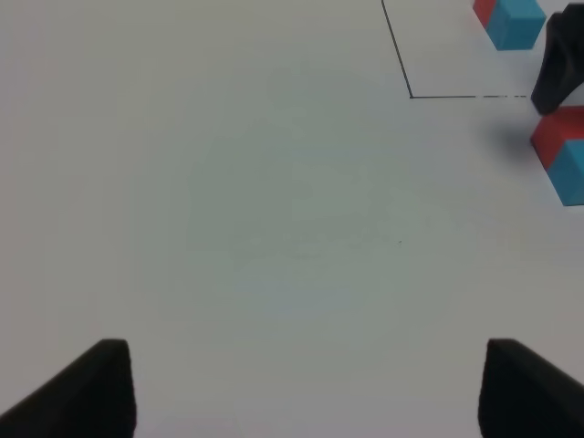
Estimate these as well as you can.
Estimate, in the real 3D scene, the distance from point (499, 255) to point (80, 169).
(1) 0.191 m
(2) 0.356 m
2
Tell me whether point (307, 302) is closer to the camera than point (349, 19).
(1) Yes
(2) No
1
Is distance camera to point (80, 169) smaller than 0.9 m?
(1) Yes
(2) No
1
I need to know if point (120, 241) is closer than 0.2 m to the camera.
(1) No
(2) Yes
1
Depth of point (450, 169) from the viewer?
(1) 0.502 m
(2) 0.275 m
1
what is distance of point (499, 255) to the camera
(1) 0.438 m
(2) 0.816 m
1
